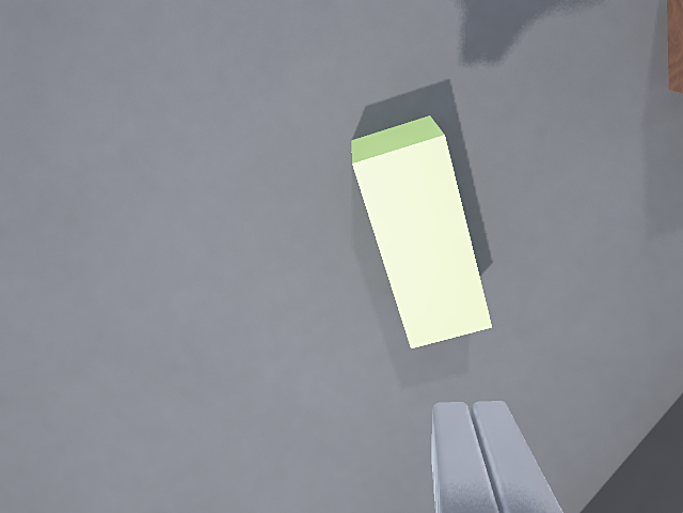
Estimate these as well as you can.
> Ranking the point at 292,438 and the block at 421,230 by distance from the camera, which comes out farther? Reply in plain English.
I'd go with the point at 292,438.
> Could you check if the point at 535,165 is closer to the camera than 0.3 metres? (Y/N)
Y.
> Camera distance of the point at 139,228? (in m) Reply in plain English.
Looks like 0.243 metres.
> Distance from camera: which is greater, the point at 244,217 or the point at 16,510? Reply in plain English.
That's the point at 16,510.
